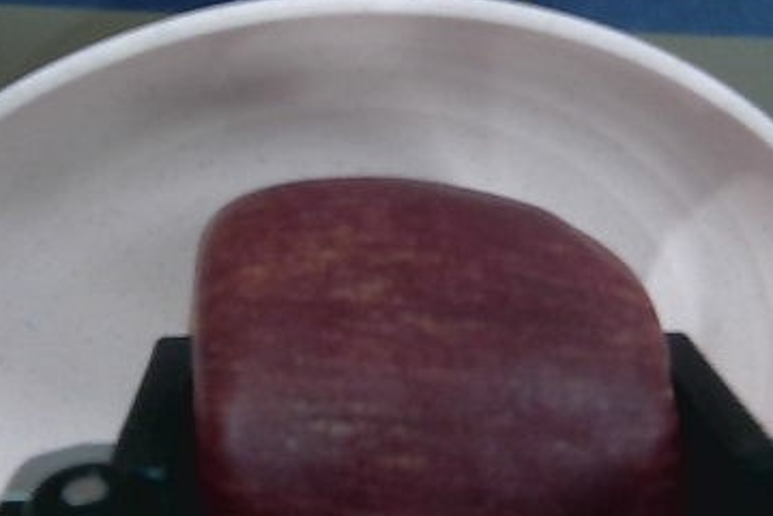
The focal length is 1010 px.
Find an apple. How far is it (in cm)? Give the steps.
Position in the image: (441, 437)
Opposite edges: (196, 418), (675, 418)
Size in the image = 675 - 196 = 479 px
Real size ~ 6.0 cm
Depth = focal length * real size / size in the image = 1010 * 6.0 / 479 = 12.7 cm
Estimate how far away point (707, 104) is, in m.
0.151
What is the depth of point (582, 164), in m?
0.173
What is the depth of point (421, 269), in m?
0.131
